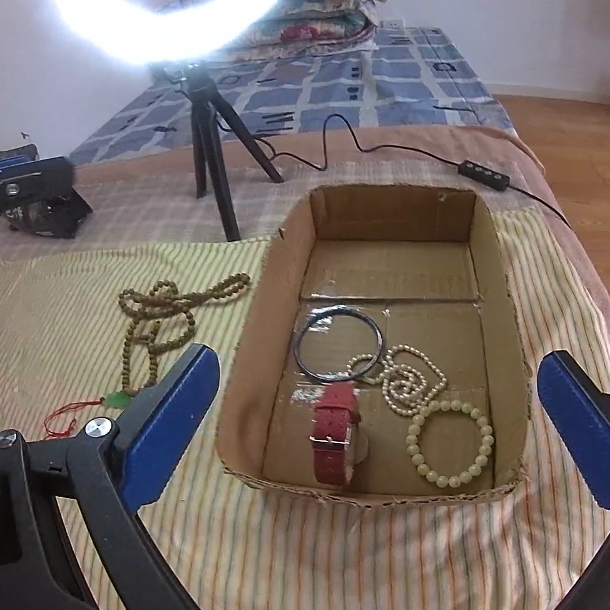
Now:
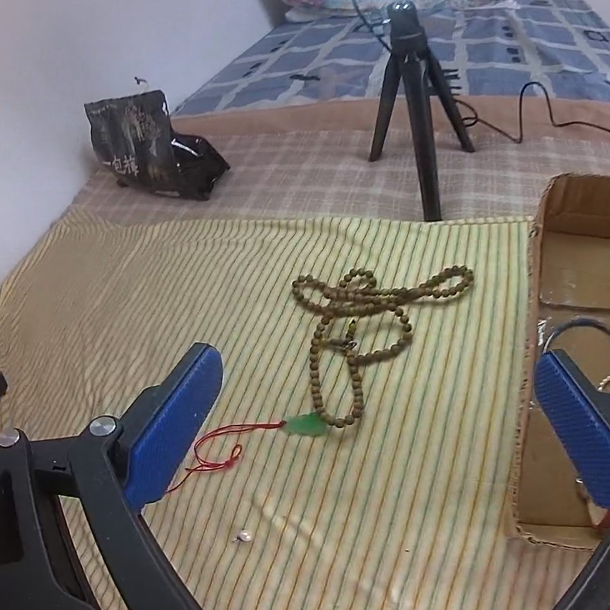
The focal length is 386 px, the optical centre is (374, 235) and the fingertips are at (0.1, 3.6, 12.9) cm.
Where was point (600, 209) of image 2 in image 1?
[363, 214]
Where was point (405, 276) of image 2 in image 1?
[199, 285]
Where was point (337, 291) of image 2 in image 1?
[148, 299]
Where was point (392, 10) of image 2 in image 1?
[187, 70]
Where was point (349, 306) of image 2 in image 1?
[156, 310]
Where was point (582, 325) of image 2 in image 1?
[338, 314]
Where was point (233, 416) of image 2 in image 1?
[72, 397]
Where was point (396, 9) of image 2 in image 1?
[189, 68]
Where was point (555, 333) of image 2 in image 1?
[310, 321]
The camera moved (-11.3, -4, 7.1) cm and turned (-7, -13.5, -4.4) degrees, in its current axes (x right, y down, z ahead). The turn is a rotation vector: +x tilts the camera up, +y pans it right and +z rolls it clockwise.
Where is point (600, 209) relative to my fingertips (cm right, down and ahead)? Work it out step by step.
In image 1: (363, 214)
Lens distortion: too large to triangulate
Depth ~ 28.7 cm
Right of the camera ~ 19.2 cm
Down from the camera ~ -2.2 cm
From the fingertips = (right, down, depth) - fingertips = (19.2, -2.2, 28.7) - (0.1, 3.6, 12.9) = (19.1, -5.8, 15.8) cm
Between the fingers? no
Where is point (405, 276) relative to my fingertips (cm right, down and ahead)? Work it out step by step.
In image 1: (199, 285)
Lens distortion: too large to triangulate
Depth ~ 31.7 cm
Right of the camera = (x - centre x) * depth / focal length = (405 - 374) * 31.7 / 386 = 2.5 cm
Down from the camera = (y - centre y) * depth / focal length = (276 - 235) * 31.7 / 386 = 3.4 cm
From the fingertips = (right, down, depth) - fingertips = (2.5, 3.4, 31.7) - (0.1, 3.6, 12.9) = (2.4, -0.2, 18.8) cm
Between the fingers? no
